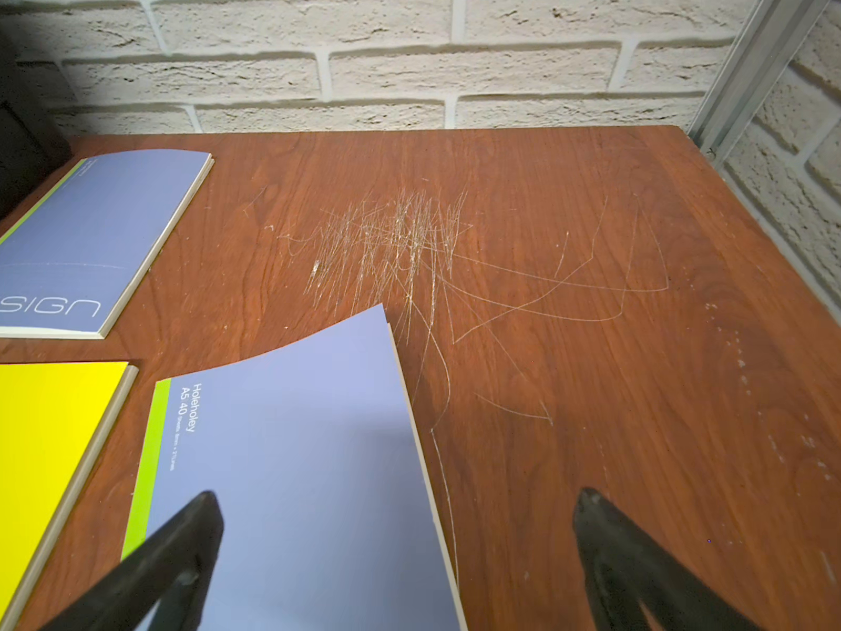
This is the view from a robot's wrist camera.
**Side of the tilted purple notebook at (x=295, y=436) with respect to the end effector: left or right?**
Left.

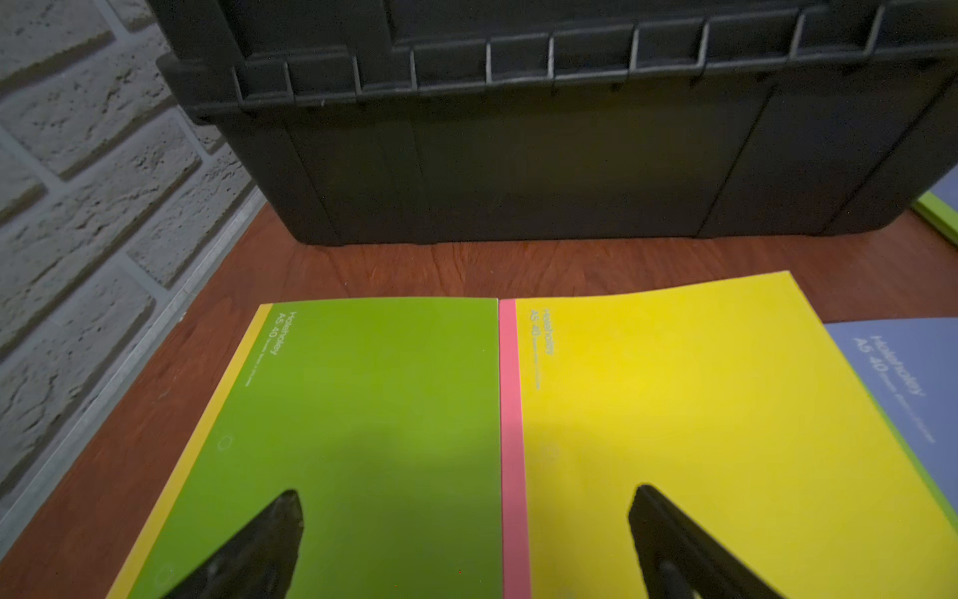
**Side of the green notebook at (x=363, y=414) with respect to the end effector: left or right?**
Left.

